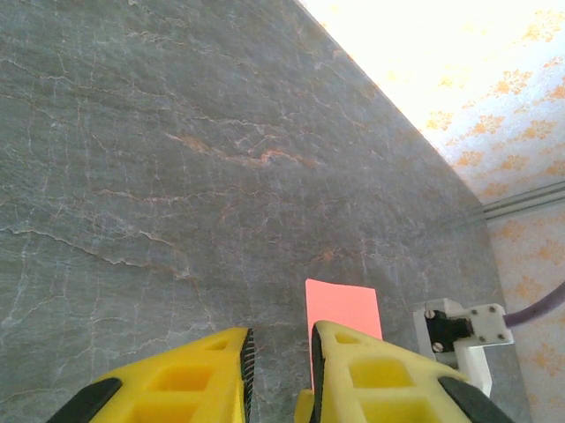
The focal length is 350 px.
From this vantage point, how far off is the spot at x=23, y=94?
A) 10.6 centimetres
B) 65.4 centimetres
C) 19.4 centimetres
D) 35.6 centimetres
C
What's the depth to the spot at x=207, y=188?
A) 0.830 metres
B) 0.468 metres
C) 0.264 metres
C
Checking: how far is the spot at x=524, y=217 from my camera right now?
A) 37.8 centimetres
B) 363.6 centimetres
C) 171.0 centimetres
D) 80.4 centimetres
D
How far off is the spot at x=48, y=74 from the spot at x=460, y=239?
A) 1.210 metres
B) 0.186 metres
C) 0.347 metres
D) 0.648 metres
D
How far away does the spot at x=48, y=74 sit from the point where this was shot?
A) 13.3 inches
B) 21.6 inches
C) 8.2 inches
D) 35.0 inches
C
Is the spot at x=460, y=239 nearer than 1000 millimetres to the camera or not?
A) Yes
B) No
A
